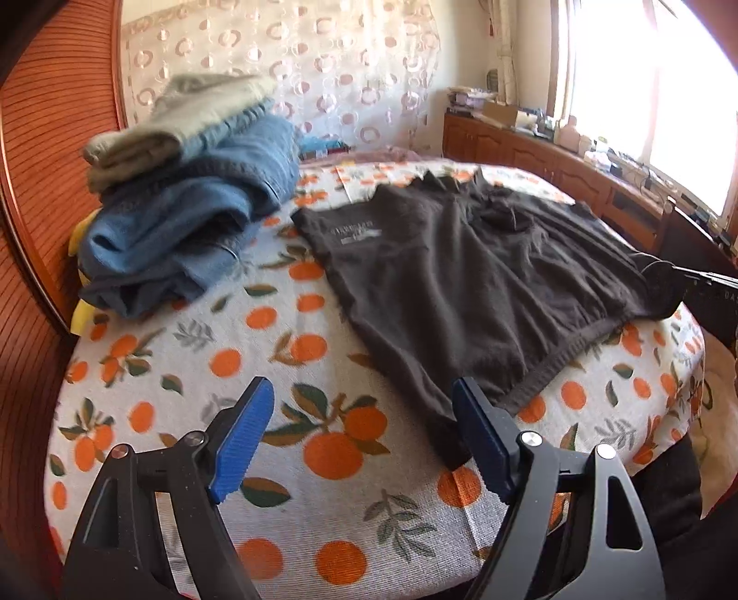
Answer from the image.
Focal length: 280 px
the depth at the spot at (185, 426)?
A) 125mm B) 47mm C) 77mm
Answer: A)
How far from the camera would you say the spot at (167, 165) is?
A) 40mm B) 75mm C) 142mm D) 21mm
Answer: C)
Distance from the spot at (123, 319) to the spot at (461, 525)?
A) 273mm B) 139mm
Answer: A)
Say the depth of the spot at (123, 319).
A) 516mm B) 303mm C) 104mm D) 178mm
Answer: D)
Say the depth of the spot at (256, 532).
A) 90mm B) 152mm
Answer: A)
